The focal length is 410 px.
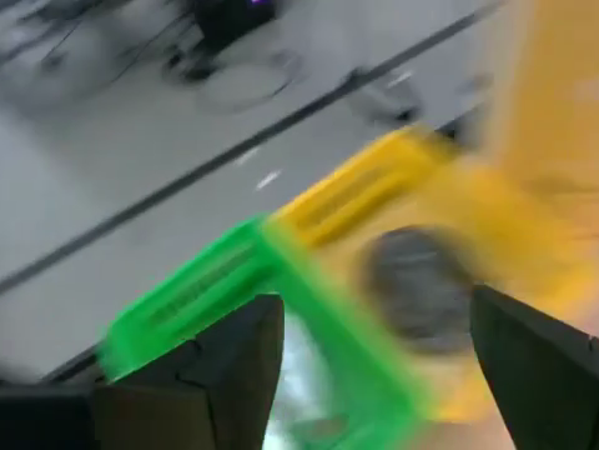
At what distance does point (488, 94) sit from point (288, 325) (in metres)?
0.180

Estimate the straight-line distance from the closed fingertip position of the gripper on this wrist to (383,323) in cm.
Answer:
15.1

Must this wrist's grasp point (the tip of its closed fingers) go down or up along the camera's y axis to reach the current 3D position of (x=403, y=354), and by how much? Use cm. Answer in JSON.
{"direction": "down", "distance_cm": 5.7}

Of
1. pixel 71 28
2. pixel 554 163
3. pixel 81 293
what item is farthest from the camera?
pixel 71 28

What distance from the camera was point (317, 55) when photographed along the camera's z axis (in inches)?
68.33

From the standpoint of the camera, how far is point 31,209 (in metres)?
1.601

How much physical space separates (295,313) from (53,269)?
1403mm

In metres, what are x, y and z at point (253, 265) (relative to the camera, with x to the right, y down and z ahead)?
(-0.030, 0.027, 0.273)

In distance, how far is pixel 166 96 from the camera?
1823 millimetres

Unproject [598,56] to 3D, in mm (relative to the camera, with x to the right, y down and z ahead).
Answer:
(110, -62, 138)

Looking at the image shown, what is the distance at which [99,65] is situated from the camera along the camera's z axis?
6.896 feet

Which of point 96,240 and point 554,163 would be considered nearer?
point 554,163

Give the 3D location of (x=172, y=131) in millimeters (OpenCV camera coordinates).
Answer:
(-500, -370, 1667)

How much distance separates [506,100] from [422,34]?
5.525ft

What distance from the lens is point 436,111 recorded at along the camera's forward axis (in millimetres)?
1360

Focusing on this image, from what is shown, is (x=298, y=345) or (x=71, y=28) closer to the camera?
(x=298, y=345)

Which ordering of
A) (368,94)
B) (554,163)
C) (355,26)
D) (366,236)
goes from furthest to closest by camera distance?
(355,26) > (368,94) > (366,236) > (554,163)

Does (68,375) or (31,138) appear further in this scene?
(31,138)

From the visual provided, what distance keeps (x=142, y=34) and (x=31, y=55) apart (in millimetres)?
551

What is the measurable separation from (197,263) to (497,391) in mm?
194

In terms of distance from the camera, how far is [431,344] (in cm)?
23.2

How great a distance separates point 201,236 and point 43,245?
1.941 feet

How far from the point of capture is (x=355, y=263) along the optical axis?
282mm

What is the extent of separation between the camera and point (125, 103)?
6.144ft

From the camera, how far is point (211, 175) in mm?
1480

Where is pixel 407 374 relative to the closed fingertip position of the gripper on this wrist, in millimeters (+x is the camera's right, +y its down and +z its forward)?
(28, 47, 69)

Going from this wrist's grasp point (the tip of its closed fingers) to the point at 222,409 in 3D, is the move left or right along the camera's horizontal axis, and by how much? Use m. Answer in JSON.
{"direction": "left", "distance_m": 0.033}
